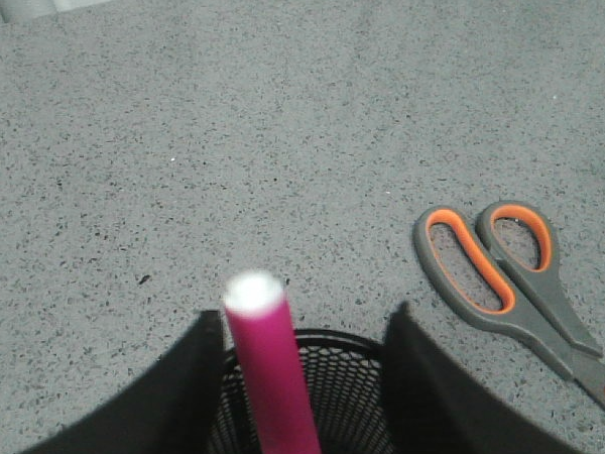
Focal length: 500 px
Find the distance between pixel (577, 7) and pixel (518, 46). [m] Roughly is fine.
0.10 meters.
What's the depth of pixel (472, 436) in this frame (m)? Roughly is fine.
0.07 meters.
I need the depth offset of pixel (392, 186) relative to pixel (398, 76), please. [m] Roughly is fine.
-0.07 meters.
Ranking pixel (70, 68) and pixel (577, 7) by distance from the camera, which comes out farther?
Pixel (577, 7).
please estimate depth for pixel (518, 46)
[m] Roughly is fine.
0.40 meters.
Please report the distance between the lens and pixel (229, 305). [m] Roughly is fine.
0.11 meters.
